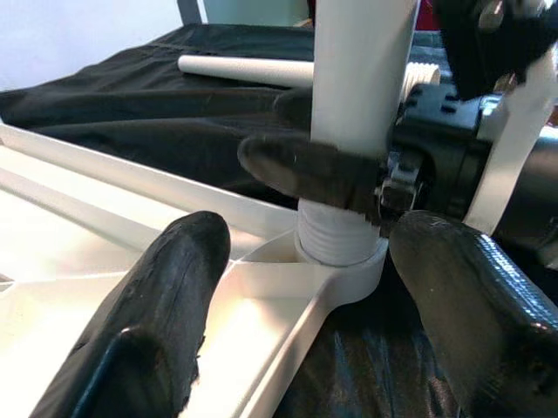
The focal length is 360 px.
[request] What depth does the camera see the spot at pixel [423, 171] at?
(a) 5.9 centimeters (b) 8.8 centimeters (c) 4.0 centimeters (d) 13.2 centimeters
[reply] d
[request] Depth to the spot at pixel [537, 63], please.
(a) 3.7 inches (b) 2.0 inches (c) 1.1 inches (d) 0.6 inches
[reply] a
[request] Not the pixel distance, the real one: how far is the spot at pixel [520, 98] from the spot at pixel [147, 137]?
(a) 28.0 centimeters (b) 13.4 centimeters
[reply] a
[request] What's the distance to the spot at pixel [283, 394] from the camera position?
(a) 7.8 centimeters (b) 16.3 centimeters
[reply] b
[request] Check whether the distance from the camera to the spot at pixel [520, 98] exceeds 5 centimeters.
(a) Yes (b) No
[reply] a
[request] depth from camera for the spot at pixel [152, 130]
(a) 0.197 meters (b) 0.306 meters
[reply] b
